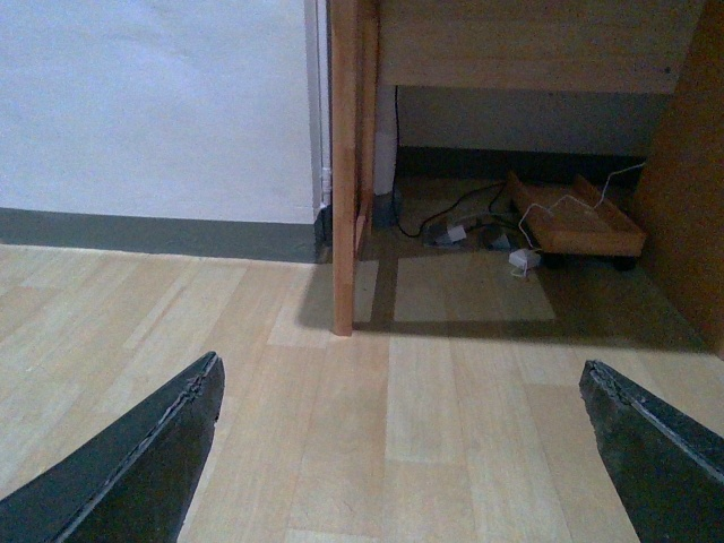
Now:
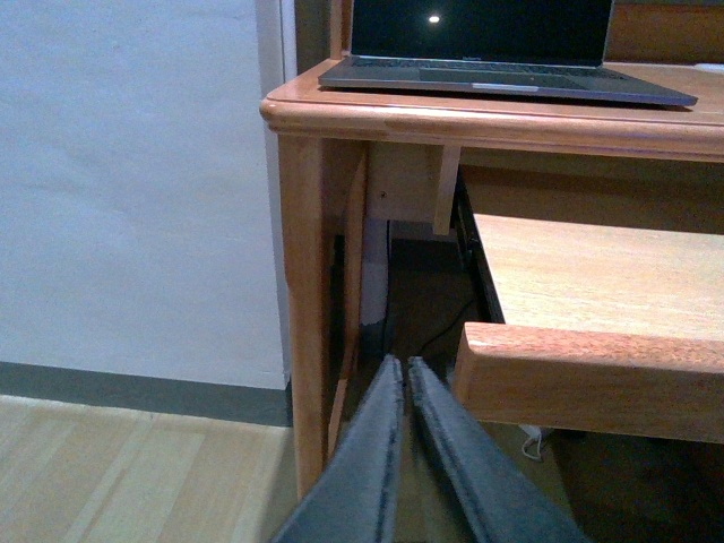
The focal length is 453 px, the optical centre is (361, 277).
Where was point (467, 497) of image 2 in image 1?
on the gripper
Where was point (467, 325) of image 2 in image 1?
moved
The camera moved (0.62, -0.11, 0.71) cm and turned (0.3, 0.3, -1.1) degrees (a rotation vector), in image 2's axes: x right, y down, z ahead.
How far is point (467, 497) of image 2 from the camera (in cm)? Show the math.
Match in image 1: it moves with the camera, so can't triangulate
Depth ≈ 6.3 cm
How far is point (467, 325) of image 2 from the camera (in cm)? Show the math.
Match in image 1: it moved, so can't triangulate
Depth ≈ 21.4 cm
